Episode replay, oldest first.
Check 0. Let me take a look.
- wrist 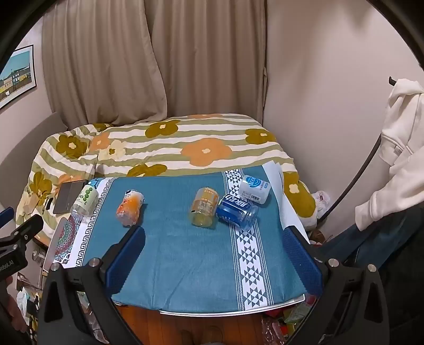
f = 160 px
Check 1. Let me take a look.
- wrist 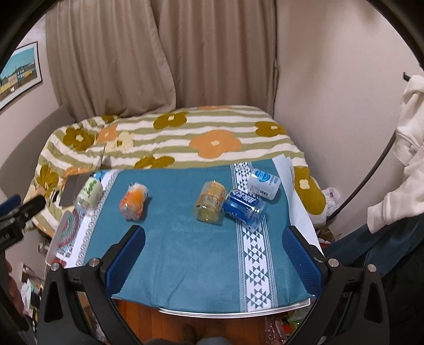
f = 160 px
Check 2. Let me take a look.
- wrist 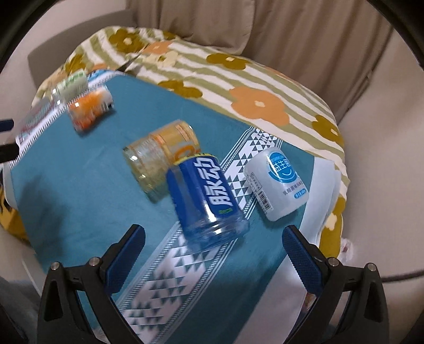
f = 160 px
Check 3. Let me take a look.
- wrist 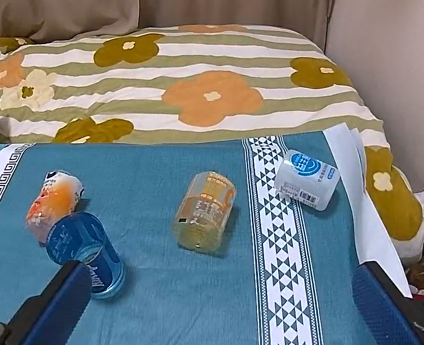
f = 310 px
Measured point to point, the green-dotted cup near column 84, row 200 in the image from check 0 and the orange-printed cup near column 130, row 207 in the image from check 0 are 18 cm apart.
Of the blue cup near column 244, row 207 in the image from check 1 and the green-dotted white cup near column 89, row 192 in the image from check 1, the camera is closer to the blue cup.
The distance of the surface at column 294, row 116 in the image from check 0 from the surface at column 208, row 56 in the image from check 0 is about 87 cm.
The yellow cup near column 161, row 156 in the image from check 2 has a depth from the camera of 16 cm.
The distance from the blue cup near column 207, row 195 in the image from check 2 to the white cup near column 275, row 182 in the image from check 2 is 8 cm.
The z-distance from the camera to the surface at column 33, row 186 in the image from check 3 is 44 cm.
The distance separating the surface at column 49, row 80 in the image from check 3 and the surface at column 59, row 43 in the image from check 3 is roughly 31 cm.
